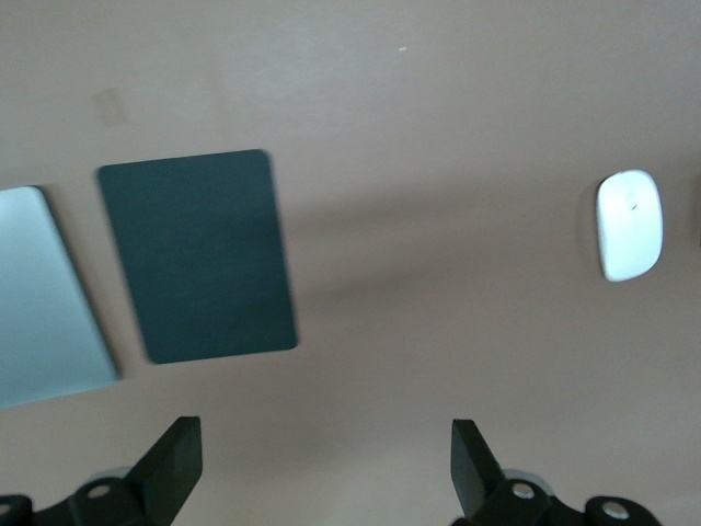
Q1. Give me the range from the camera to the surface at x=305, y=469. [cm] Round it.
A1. 50

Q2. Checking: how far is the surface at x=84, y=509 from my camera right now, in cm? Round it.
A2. 10

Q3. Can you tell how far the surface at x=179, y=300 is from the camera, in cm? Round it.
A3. 43

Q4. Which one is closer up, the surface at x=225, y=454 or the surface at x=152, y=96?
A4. surface at x=152, y=96

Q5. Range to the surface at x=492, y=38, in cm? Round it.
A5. 38

